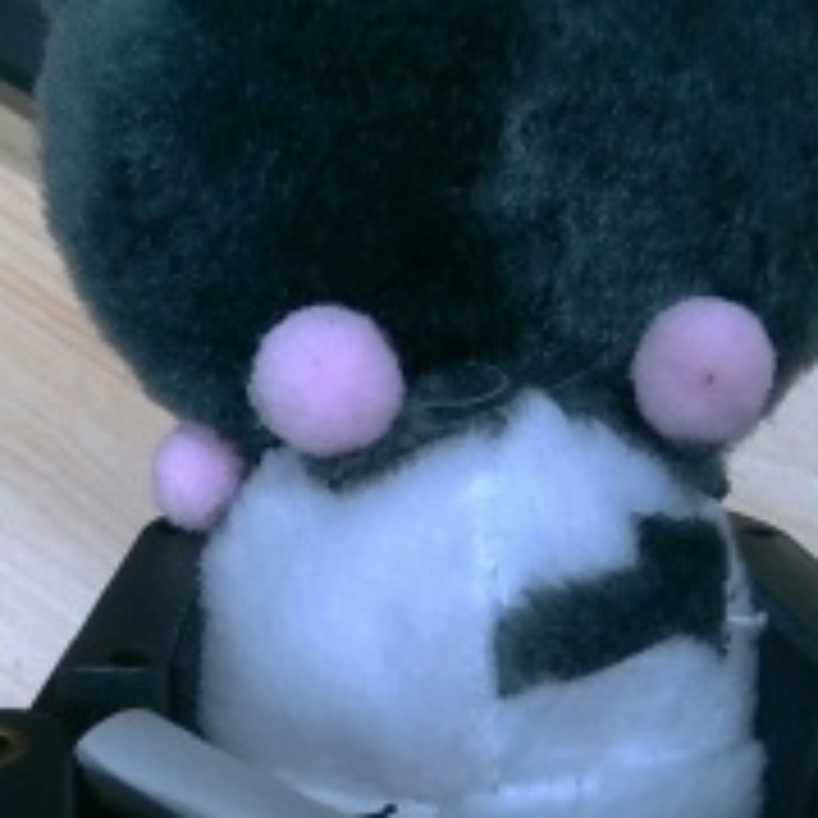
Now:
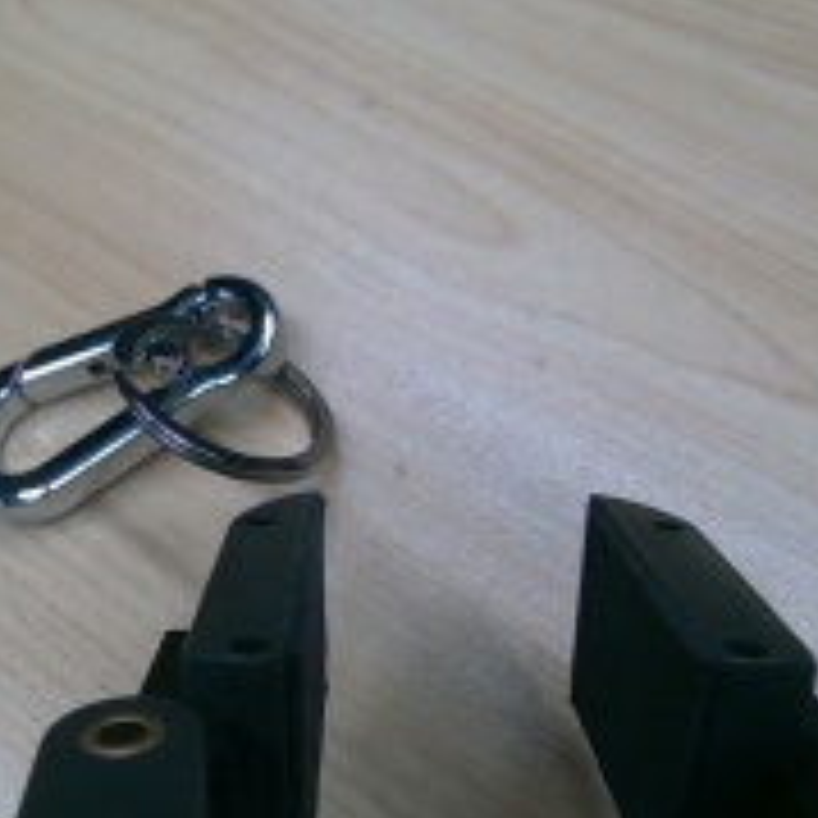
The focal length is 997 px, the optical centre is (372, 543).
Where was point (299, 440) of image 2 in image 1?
hidden
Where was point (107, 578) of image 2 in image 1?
out of view
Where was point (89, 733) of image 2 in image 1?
on the gripper
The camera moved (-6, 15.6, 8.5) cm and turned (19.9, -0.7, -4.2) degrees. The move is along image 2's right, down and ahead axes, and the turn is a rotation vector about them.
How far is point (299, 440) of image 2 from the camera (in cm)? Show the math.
In image 1: hidden, so can't triangulate
Depth ≈ 13.3 cm
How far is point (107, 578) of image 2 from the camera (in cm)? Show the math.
In image 1: out of view, so can't triangulate
Depth ≈ 12.7 cm
